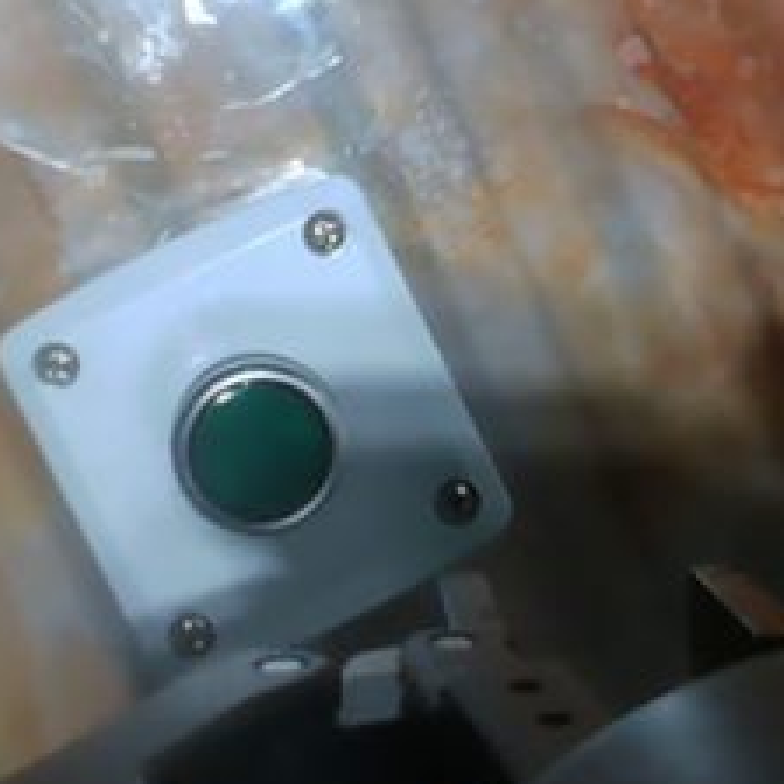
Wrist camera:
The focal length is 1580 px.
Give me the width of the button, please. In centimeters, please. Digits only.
2.6
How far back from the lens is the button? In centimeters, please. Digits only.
26.5
